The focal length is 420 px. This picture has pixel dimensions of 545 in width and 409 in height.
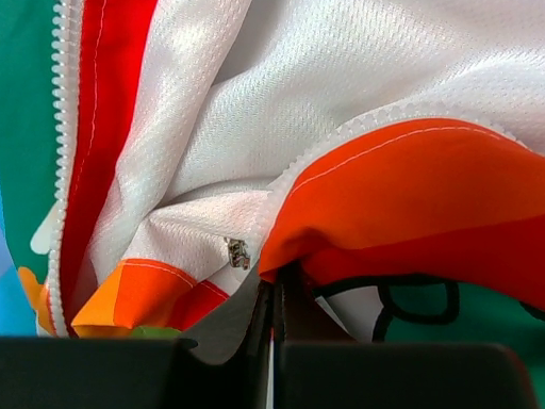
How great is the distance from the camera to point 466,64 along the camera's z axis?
0.378 feet

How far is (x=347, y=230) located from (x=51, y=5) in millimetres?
137

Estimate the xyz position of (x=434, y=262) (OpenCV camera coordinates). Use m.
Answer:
(0.046, 0.017, 0.116)

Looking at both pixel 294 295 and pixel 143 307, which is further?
pixel 143 307

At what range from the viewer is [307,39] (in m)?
0.12

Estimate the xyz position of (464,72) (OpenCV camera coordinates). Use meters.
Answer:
(0.054, -0.037, 0.115)

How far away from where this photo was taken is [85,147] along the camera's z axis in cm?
15.4

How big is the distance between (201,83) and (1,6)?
0.319ft

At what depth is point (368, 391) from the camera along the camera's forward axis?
3.0 centimetres

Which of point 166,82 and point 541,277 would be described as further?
point 166,82

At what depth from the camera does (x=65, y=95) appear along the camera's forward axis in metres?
0.15

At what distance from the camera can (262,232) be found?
0.449ft

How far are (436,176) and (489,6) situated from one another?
4.7cm

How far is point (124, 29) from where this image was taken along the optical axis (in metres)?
0.15

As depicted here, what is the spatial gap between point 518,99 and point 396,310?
7.3 centimetres

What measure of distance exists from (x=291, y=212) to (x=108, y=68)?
8.4 centimetres

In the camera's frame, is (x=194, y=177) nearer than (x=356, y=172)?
No

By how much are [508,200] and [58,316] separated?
0.532ft

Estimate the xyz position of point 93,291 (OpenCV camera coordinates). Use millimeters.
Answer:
(-70, 34, 164)

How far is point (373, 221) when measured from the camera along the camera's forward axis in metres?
0.12

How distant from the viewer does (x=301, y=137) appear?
0.13 metres
